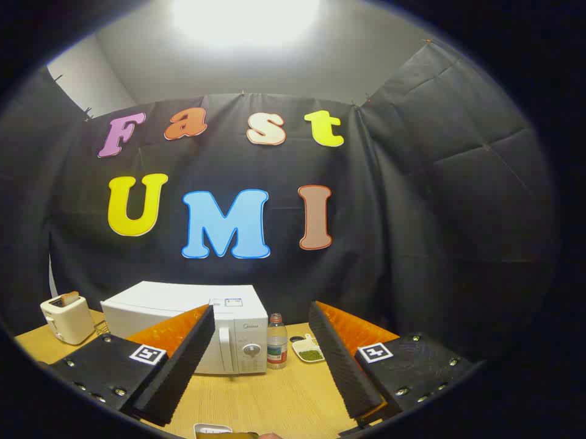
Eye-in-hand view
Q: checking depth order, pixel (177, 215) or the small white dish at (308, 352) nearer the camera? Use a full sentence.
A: For pixel (177, 215) versus the small white dish at (308, 352), closer to the camera is the small white dish at (308, 352).
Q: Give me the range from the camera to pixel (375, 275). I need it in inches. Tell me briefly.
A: Pixel (375, 275) lies at roughly 30.1 inches from the camera.
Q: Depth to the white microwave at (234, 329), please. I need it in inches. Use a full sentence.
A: The z-distance from the camera to the white microwave at (234, 329) is 13.3 inches.
